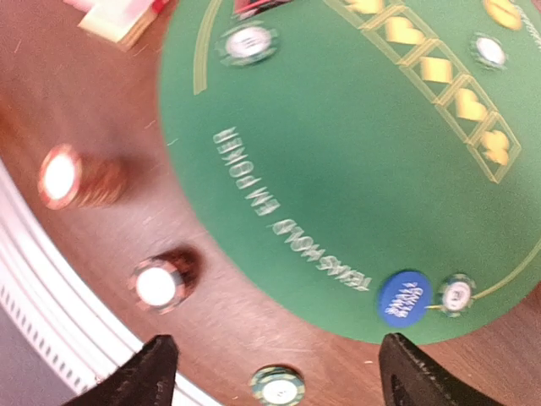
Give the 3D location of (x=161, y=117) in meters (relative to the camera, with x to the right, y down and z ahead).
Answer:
(-0.091, -0.067, 0.212)

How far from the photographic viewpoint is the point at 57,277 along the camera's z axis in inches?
8.38

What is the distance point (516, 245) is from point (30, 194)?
1.588ft

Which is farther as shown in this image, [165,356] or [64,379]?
[64,379]

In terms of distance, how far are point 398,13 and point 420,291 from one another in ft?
0.809

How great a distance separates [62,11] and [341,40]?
0.307 meters

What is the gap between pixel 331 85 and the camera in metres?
0.210

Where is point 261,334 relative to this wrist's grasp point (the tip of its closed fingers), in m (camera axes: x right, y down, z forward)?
(-0.012, 0.052, 0.121)

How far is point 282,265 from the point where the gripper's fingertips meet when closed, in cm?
11.9

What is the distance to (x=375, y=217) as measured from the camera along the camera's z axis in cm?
21.0

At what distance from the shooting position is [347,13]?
0.210 metres

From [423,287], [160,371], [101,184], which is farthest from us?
[423,287]

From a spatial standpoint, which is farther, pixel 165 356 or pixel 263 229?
pixel 263 229

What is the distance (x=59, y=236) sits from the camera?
213mm

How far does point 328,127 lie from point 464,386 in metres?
0.189

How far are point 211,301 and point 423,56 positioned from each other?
0.905ft

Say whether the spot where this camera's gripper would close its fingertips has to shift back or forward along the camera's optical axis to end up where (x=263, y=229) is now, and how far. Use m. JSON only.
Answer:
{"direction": "forward", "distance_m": 0.119}

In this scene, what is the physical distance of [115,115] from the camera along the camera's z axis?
0.213 meters

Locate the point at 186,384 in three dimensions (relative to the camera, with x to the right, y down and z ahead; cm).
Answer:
(-7.9, 16.4, 21.3)

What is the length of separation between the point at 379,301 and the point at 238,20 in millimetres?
259

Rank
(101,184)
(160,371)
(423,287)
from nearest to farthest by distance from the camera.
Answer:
1. (160,371)
2. (101,184)
3. (423,287)

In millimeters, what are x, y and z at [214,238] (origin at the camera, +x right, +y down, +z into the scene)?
(-45, 28, 211)

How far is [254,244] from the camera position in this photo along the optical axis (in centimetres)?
21.1

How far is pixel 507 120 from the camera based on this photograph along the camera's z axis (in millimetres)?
209

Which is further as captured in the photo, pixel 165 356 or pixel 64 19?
pixel 64 19

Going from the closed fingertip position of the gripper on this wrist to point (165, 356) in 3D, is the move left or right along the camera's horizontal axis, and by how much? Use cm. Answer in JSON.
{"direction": "left", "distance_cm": 4.0}

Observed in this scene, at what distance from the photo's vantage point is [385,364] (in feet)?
0.303
